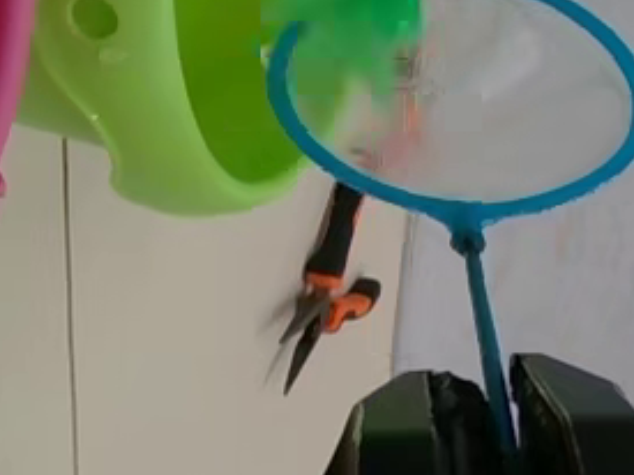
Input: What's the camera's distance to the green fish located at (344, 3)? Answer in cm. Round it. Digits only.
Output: 19
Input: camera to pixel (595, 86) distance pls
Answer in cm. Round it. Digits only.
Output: 19
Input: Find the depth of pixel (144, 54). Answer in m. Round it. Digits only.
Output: 0.17
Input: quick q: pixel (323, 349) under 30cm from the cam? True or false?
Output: False
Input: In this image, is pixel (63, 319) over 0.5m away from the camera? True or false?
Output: False
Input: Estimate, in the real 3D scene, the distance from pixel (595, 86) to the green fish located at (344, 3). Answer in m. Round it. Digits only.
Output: 0.05
